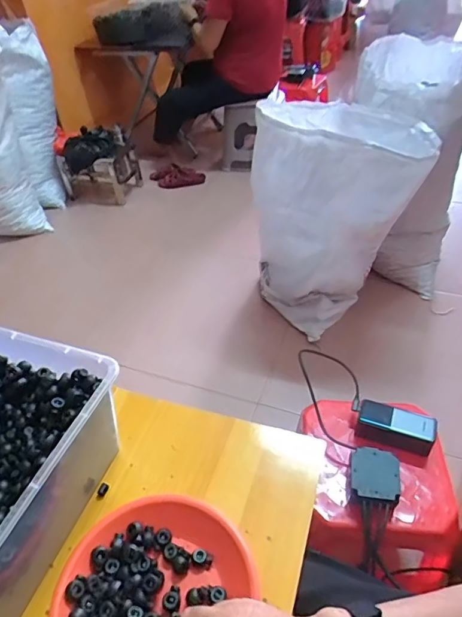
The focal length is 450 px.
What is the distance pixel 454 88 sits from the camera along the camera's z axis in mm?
1005

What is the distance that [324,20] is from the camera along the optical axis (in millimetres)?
1876

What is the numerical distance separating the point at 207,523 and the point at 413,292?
1.061m

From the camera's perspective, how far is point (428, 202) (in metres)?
1.532

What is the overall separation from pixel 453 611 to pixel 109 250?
1706 millimetres

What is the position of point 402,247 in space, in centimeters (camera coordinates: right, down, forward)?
(51.5, -18.4, 136.1)

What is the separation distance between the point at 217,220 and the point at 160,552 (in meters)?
1.492

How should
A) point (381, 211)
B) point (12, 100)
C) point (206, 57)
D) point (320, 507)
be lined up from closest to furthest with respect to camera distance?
point (320, 507)
point (381, 211)
point (12, 100)
point (206, 57)

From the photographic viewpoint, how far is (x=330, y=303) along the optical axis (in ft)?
4.265

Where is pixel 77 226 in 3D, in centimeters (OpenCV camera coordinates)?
(-61.8, -32.9, 182.5)

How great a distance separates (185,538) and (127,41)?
5.705ft

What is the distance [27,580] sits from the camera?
47.1 cm

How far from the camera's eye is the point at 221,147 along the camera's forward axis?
1.918m

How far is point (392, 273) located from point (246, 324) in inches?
18.99

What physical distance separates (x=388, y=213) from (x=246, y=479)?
0.851m

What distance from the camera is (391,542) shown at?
2.348ft

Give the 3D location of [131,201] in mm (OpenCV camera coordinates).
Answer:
(-406, -436, 1848)

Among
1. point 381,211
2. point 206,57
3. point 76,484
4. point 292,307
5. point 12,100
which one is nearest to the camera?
point 76,484

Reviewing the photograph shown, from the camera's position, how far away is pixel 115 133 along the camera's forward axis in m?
1.813

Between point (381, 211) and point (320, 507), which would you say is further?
point (381, 211)

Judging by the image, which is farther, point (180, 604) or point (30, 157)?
point (30, 157)

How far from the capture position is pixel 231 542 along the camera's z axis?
0.482 meters

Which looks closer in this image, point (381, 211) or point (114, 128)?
point (381, 211)
